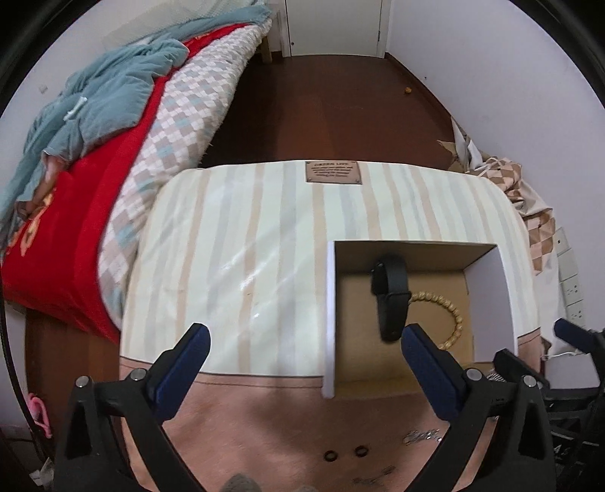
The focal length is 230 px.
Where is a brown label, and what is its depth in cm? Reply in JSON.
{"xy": [333, 172], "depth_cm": 29.8}
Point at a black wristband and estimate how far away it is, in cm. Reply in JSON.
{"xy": [391, 292], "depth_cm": 18.2}
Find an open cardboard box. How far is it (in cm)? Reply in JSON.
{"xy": [329, 302], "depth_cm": 16.3}
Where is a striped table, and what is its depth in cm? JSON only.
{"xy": [241, 265], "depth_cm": 25.2}
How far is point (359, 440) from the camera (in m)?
0.175
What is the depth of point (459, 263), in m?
0.216
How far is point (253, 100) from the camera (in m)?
1.154
